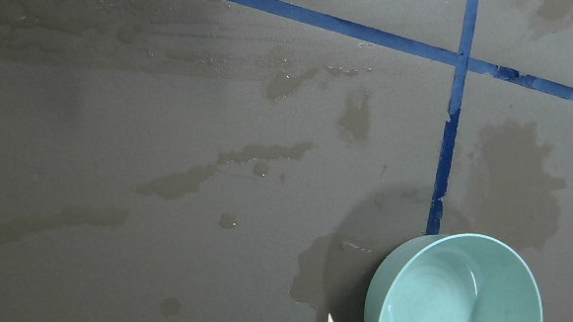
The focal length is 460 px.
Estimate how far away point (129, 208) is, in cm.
27.1
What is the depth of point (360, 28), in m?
0.317
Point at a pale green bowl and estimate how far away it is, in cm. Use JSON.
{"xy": [462, 282], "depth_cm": 32.4}
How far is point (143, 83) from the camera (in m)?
0.275
